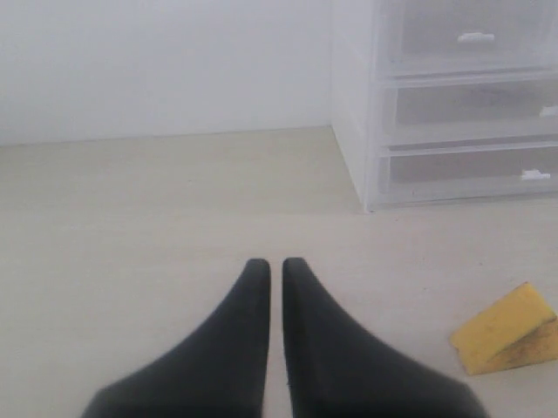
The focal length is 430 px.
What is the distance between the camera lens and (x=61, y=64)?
0.627 metres

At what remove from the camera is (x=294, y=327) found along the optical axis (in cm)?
8.7

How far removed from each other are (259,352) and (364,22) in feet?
1.332

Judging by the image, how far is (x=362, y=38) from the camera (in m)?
0.428

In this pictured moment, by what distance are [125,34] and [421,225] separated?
472 mm

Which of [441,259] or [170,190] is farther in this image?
[170,190]

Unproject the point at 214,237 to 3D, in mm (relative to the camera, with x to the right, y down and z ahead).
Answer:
(-67, 51, 457)

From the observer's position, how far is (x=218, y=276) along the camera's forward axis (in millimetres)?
405

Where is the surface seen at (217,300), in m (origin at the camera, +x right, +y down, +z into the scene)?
(-0.053, 0.098, 0.377)

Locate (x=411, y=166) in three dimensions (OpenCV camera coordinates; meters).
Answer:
(0.142, -0.024, 0.458)

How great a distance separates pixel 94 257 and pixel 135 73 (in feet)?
1.018

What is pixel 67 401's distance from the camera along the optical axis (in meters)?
0.304

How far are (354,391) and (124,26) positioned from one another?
2.105ft

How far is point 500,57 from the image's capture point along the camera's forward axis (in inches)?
15.74

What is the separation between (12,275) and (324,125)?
18.36 inches

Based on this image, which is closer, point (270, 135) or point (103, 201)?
point (103, 201)

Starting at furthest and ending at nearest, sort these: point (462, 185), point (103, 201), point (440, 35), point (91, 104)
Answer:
point (91, 104), point (103, 201), point (462, 185), point (440, 35)

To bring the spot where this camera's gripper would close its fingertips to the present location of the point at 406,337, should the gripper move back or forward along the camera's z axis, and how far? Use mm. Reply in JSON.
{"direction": "forward", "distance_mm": 213}

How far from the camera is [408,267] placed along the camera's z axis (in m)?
0.399

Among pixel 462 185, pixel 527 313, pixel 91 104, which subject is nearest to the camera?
pixel 527 313

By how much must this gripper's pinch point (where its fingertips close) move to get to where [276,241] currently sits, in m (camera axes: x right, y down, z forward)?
(-0.002, 0.022, 0.325)

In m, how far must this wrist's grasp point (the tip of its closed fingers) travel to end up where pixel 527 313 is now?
0.251

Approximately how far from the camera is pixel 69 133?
685mm

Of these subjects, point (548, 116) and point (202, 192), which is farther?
point (202, 192)

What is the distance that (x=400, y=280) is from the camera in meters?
0.385

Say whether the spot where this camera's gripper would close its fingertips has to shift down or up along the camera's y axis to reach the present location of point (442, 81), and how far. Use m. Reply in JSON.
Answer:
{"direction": "up", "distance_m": 0.134}

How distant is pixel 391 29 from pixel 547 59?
15.2cm
